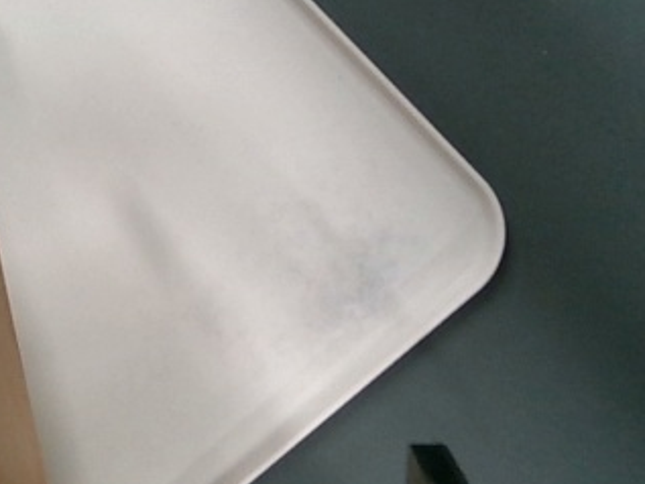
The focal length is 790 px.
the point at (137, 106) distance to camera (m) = 0.390
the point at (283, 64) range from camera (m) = 0.383
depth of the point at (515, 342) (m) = 0.374
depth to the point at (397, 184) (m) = 0.378
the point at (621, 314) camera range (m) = 0.370
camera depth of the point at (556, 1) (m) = 0.370
